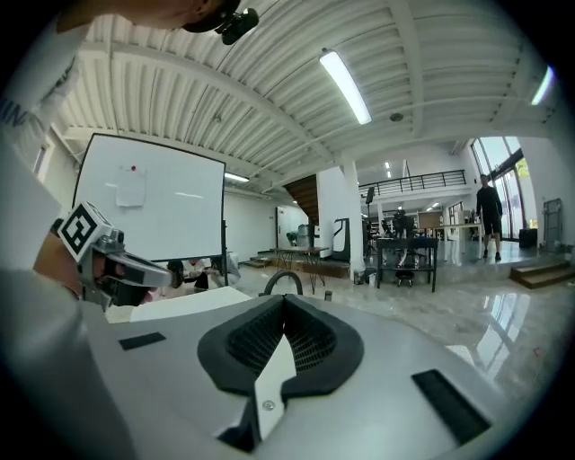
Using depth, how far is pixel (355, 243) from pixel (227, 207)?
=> 4.10m
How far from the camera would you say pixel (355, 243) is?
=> 2.67m
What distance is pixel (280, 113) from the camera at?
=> 1.74m
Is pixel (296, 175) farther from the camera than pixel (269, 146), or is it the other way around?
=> pixel (296, 175)
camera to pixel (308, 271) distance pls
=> 3.43m
